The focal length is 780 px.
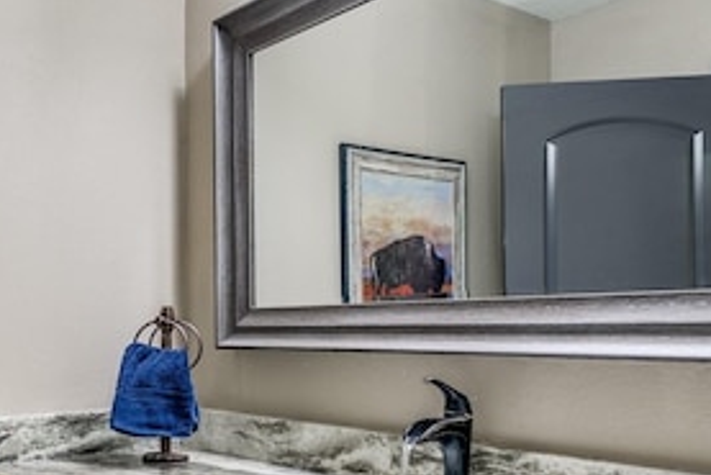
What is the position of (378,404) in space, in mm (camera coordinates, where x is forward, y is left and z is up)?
(1600, -42, -345)

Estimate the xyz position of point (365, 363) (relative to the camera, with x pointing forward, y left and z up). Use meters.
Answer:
(1.64, -0.02, -0.27)

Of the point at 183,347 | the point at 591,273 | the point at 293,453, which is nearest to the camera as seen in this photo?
the point at 591,273

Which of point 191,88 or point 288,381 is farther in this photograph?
point 191,88

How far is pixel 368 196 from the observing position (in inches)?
64.8

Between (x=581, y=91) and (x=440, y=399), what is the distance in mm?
580

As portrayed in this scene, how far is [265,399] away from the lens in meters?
1.83

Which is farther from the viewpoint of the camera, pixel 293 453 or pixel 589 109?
pixel 293 453

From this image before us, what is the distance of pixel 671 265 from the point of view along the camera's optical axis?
1217mm

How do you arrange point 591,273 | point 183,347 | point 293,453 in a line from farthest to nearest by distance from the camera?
point 183,347 → point 293,453 → point 591,273

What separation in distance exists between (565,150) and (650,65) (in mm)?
165

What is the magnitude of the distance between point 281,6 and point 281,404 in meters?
0.91

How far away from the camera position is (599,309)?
127 centimetres

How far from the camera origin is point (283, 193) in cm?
183

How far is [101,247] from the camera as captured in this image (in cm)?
190

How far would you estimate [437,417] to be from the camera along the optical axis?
57.5 inches

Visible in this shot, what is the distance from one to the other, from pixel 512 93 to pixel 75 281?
1077 millimetres

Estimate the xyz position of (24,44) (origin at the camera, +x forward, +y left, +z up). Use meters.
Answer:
(1.81, 0.79, 0.46)

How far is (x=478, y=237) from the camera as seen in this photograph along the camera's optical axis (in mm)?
1446

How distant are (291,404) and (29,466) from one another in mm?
615

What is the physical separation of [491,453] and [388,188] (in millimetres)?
550

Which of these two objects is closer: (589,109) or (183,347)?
(589,109)

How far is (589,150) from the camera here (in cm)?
135
